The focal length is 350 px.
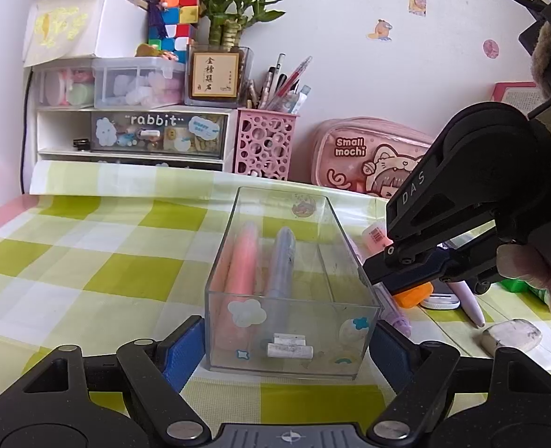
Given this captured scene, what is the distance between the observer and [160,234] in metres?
0.28

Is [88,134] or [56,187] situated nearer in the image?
[56,187]

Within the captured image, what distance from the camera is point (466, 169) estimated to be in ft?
0.39

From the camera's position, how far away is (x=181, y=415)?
0.211 feet

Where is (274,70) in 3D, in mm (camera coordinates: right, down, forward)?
(-3, -204, 434)

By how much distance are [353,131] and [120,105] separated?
26.4 cm

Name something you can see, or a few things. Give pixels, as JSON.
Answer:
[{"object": "blue-grey pen", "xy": [282, 262]}, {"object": "pink highlighter", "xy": [242, 258]}, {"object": "clear plastic box", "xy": [291, 291]}]

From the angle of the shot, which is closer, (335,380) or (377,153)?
(335,380)

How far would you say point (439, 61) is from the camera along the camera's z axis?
0.45 metres

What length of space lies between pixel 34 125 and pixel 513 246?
17.44 inches

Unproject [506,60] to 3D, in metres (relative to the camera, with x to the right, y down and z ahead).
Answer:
(0.375, -0.278, 0.439)

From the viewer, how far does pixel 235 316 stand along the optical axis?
132 mm

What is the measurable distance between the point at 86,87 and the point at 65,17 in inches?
3.21

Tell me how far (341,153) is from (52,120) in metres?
0.35

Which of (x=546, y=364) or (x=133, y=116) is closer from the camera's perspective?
(x=546, y=364)

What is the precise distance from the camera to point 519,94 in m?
0.39

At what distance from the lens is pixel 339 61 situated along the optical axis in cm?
45.6

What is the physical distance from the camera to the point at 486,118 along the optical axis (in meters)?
0.11
